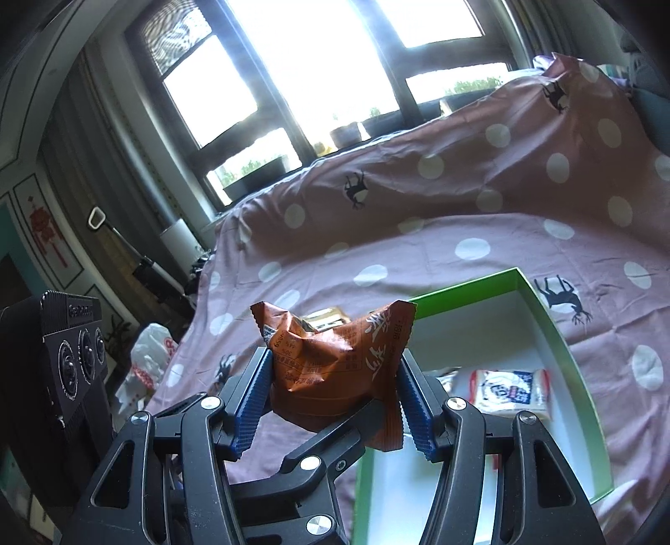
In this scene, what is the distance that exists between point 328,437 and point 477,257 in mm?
419

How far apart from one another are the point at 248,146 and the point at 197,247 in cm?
62.4

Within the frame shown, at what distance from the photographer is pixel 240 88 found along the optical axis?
100.8 cm

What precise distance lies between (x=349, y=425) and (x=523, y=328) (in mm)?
286

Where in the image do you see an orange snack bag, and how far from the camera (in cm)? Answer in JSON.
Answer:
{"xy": [331, 356], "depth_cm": 10.5}

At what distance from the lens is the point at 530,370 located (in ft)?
0.715

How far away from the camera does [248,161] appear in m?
1.336

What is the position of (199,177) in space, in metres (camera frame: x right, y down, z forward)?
(-0.819, -0.675, 1.334)

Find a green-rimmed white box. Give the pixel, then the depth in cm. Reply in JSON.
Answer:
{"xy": [461, 289], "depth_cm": 28.3}

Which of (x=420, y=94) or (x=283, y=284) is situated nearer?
(x=283, y=284)

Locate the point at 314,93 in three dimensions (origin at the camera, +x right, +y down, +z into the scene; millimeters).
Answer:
(-98, -998, 1058)

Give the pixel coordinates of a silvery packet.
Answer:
[448, 375]

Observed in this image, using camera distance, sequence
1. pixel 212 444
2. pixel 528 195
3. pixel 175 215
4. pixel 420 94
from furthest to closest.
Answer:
pixel 175 215
pixel 420 94
pixel 528 195
pixel 212 444

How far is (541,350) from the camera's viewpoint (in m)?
0.216

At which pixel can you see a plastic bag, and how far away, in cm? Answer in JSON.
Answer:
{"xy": [147, 365], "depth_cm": 76.7}

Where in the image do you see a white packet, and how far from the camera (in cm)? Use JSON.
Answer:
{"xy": [509, 392], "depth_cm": 19.6}

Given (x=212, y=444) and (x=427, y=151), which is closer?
(x=212, y=444)

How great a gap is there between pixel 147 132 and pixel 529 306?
1803 millimetres

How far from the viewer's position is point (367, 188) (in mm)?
619

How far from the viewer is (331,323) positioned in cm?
37.8

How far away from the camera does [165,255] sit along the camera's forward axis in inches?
52.70

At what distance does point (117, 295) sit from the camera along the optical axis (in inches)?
71.12
